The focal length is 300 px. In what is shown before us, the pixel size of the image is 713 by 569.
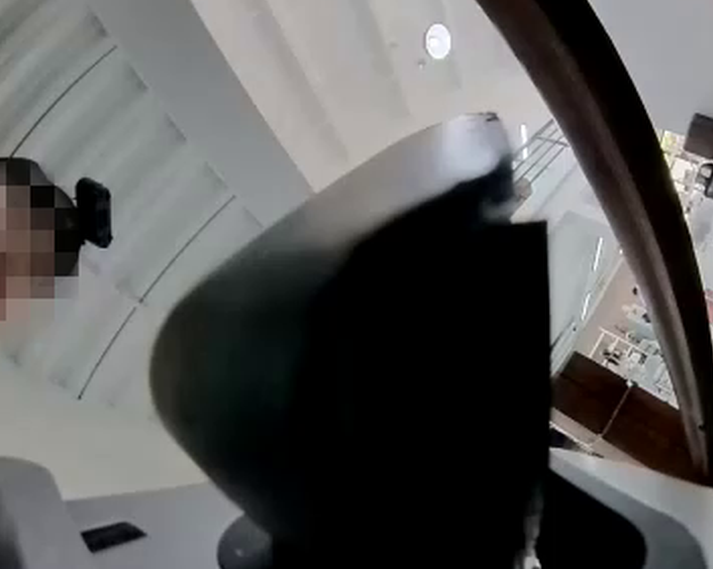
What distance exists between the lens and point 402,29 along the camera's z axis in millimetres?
3658

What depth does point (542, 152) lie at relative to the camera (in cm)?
376.7

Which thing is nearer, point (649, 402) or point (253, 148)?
point (649, 402)

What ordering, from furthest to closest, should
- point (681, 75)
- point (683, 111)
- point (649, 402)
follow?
point (683, 111), point (681, 75), point (649, 402)

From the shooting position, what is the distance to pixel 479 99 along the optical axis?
4703 mm

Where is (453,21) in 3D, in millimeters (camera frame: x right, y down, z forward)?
(1139, -4094, 3741)

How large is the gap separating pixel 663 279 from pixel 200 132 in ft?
4.42

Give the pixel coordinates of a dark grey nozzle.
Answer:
(366, 396)

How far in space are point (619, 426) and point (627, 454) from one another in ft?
0.21

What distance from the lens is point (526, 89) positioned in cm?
468.3

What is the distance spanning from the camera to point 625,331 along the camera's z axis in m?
4.57

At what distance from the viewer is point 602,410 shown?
0.47 meters

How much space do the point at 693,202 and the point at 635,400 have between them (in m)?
4.16

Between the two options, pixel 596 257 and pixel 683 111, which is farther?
pixel 596 257

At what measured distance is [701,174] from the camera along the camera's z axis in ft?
5.87

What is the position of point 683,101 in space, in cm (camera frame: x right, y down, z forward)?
(137.3, -90.5, 73.4)

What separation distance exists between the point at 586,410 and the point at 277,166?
1.27 metres

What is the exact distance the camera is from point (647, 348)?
4.02 metres
